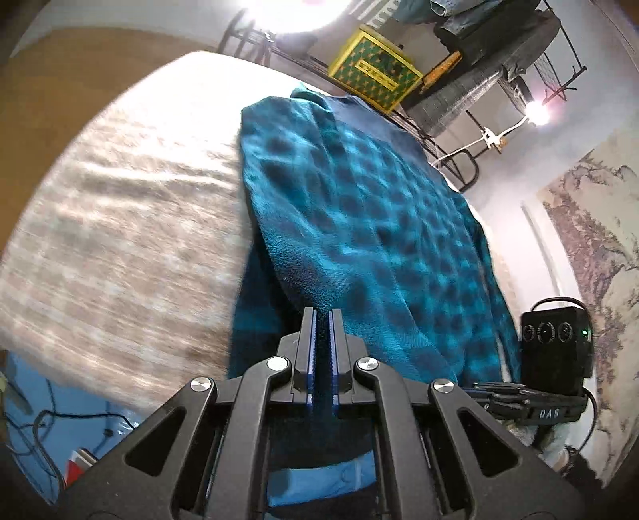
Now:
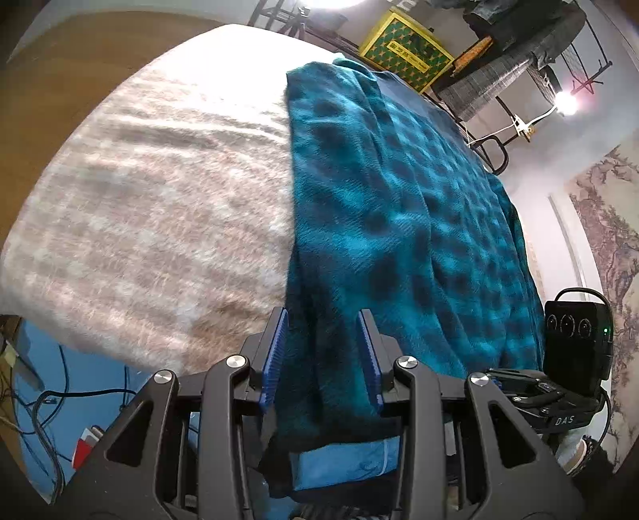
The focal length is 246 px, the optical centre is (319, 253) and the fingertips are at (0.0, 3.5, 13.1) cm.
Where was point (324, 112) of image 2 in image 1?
[274, 150]
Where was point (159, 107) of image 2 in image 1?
[120, 154]
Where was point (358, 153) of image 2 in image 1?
[304, 194]
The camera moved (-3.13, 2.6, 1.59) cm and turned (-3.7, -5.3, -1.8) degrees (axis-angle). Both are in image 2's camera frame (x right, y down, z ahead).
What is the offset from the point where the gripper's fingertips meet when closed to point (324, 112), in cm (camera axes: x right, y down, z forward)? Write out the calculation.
In image 1: (274, 150)
Lens distortion: too large to triangulate
Estimated depth ~ 25.4 cm
Right of the camera ~ 0.6 cm
Down from the camera ~ -16.5 cm
Offset = (right, down, depth) - fingertips = (0.6, -16.5, 25.4) - (0.0, 3.5, 13.1) = (0.6, -20.0, 12.3) cm
Between the fingers? no
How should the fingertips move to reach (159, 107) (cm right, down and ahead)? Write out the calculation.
In image 1: (120, 154)
Lens distortion: too large to triangulate
Estimated depth ~ 18.0 cm
Right of the camera ~ -16.5 cm
Down from the camera ~ -15.0 cm
Offset = (right, down, depth) - fingertips = (-16.5, -15.0, 18.0) - (0.0, 3.5, 13.1) = (-16.5, -18.5, 4.9) cm
Between the fingers? no
